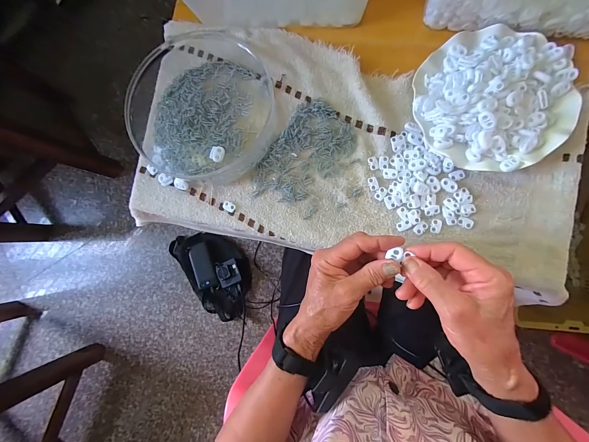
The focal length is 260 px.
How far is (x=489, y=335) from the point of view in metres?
0.22

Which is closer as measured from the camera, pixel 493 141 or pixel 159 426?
pixel 493 141

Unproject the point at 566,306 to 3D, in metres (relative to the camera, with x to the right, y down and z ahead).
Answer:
(0.791, 0.249, 0.769)

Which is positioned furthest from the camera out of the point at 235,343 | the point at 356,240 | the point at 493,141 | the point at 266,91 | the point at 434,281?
the point at 235,343

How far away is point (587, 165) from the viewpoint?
2.398ft

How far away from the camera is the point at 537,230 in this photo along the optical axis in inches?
13.10

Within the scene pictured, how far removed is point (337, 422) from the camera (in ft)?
0.92

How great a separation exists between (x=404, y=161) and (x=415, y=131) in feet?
0.14

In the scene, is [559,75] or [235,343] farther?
[235,343]

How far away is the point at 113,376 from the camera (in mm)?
902

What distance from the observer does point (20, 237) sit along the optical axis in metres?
0.91

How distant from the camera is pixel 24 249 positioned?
0.93m

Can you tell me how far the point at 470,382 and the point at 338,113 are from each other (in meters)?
0.36

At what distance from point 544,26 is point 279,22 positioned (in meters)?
0.34

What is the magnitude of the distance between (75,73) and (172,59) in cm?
77.3

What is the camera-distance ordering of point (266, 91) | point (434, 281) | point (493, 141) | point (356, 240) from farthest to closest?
point (266, 91) → point (493, 141) → point (356, 240) → point (434, 281)

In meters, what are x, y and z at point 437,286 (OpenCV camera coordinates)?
(0.129, 0.059, 0.239)

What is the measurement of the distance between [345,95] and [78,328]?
44.07 inches

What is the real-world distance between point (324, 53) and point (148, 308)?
930mm

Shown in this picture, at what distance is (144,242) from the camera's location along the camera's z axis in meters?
0.91

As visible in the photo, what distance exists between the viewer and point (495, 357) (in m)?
0.22

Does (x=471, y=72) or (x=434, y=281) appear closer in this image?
(x=434, y=281)

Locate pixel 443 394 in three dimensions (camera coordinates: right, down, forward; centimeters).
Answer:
(19.7, 23.0, 35.2)
